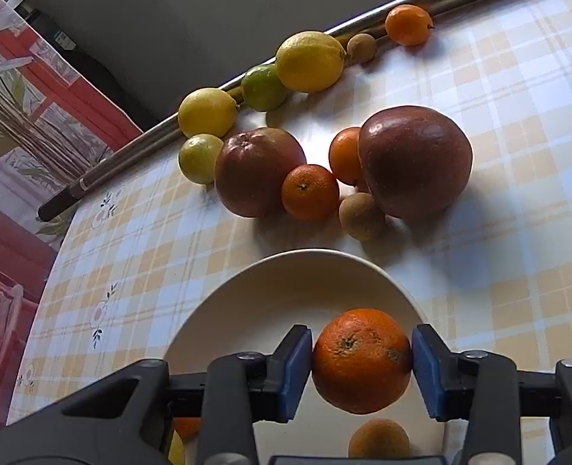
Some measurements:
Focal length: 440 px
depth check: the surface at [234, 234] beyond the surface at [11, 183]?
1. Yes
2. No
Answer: 2.
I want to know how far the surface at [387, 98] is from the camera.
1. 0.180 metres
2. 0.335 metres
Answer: 2.
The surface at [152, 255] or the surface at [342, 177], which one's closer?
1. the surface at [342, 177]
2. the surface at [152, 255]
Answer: 1.
